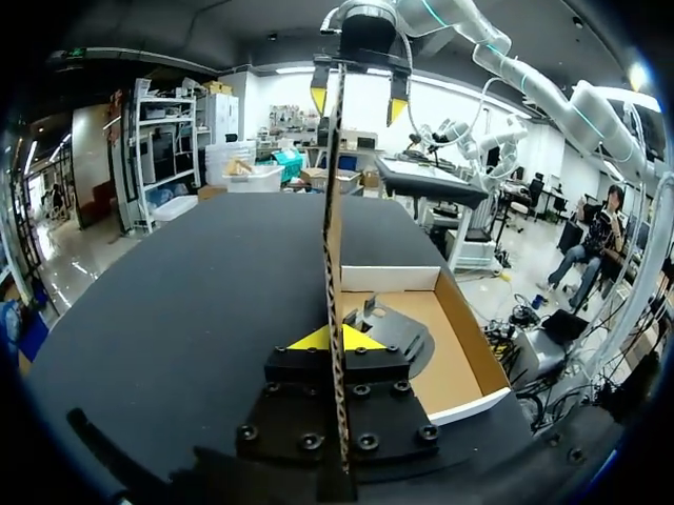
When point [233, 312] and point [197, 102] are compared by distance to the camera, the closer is point [233, 312].
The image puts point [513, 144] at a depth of 1.062 m.
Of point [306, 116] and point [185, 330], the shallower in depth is point [185, 330].
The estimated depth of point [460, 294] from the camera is 0.234 m.
